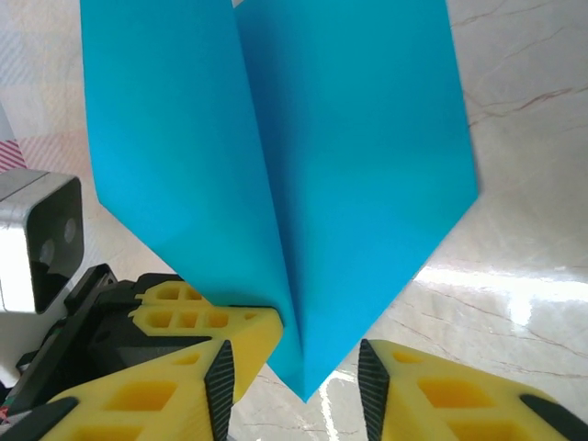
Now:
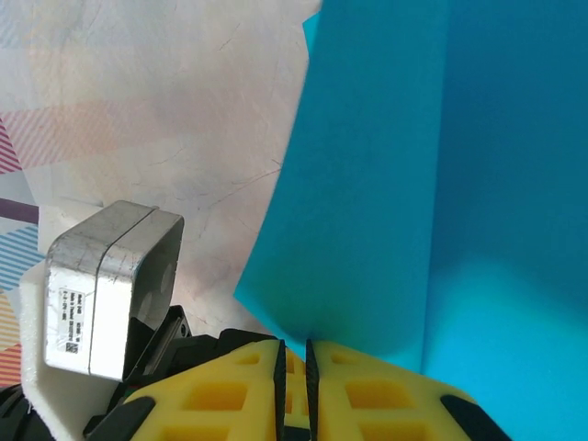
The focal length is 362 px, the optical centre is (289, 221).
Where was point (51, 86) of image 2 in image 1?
[59, 107]
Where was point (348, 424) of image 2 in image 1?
on the gripper
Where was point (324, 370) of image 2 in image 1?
on the gripper
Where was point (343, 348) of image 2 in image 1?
on the gripper
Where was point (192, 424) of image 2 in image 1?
on the gripper
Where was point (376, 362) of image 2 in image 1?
on the gripper
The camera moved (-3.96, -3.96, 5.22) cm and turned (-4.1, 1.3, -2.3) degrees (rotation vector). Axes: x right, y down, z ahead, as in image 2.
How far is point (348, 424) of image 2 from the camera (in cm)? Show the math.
Same point in image 1: it moves with the camera, so can't triangulate
Estimated depth ~ 5.4 cm
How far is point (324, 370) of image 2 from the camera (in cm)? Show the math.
Same point in image 1: it moves with the camera, so can't triangulate
Estimated depth ~ 7.1 cm
